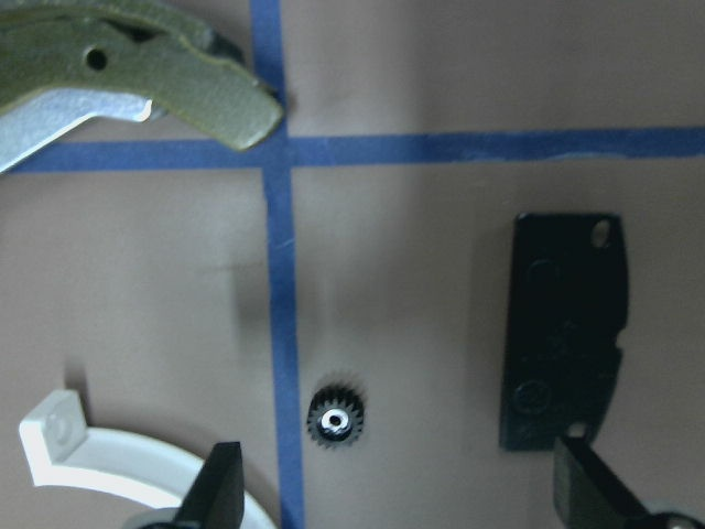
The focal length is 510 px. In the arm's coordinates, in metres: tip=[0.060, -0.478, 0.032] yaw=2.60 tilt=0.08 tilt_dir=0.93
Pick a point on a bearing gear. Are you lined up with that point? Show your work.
Bearing gear: at (336, 410)
Going straight down, the gripper lands at: (388, 393)
Gap right in the image: about -0.020 m
Gap up in the image: about -0.003 m
Image right, in the arm's axes = (cos(yaw), sin(yaw)) = (cos(2.60), sin(2.60)) = (-0.857, 0.516)
Image up, in the arm's axes = (-sin(yaw), cos(yaw)) = (-0.516, -0.857)
Move = gap right * image right + gap up * image up = -0.020 * (-0.857, 0.516) + (-0.003) * (-0.516, -0.857) = (0.019, -0.008) m
New position = tip + move = (0.060, -0.478) + (0.019, -0.008) = (0.079, -0.486) m
Length of the move = sqrt(0.019^2 + (-0.008)^2) = 0.021 m
Lined up (within 0.02 m)? 0.021 >= 0.02, so no
